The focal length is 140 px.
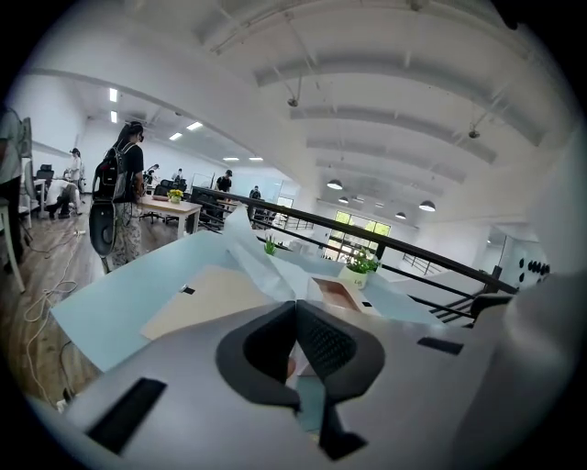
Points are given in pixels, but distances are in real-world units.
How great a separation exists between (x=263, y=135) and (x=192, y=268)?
325.3 centimetres

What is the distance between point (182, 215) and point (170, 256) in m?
0.970

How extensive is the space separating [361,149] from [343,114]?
137.4cm

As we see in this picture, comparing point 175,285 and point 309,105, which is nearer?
point 175,285

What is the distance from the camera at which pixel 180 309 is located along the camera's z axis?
20.4 cm

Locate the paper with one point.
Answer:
(258,262)

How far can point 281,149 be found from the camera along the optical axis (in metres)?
3.290

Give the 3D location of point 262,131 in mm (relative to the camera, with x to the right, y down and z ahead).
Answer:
(-659, -2219, 2578)

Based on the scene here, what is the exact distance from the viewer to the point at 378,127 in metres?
2.450

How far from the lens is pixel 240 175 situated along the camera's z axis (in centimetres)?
461.4

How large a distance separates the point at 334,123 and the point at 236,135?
7.966ft

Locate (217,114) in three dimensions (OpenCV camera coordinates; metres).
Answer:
(-1.213, -1.930, 1.656)

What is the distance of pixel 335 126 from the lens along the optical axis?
9.802 feet

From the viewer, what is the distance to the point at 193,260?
1.287 ft

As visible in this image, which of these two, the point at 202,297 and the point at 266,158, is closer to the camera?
the point at 202,297

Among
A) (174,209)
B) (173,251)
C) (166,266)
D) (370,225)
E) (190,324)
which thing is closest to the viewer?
(190,324)

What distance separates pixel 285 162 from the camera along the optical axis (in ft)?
12.007

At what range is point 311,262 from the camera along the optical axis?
722 mm
